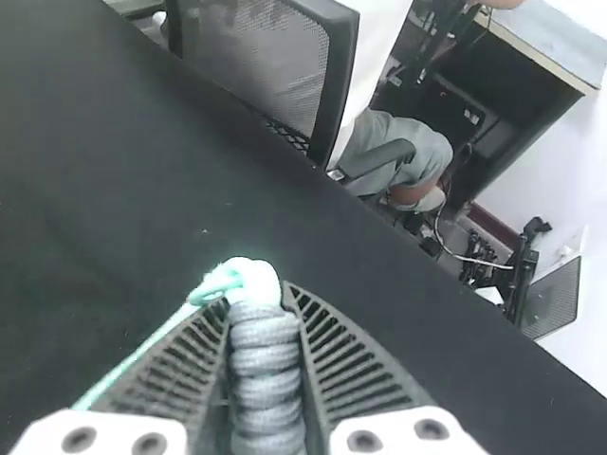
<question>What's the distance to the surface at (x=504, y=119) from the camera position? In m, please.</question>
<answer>1.522 m</answer>
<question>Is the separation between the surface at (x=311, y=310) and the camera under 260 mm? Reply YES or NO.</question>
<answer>YES</answer>
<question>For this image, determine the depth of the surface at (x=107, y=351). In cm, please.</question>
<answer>34.4 cm</answer>
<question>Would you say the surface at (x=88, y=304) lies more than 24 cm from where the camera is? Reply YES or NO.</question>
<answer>YES</answer>
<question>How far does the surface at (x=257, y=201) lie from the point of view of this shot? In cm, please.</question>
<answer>48.9 cm</answer>
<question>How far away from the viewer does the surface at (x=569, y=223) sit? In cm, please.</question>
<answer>157.7 cm</answer>
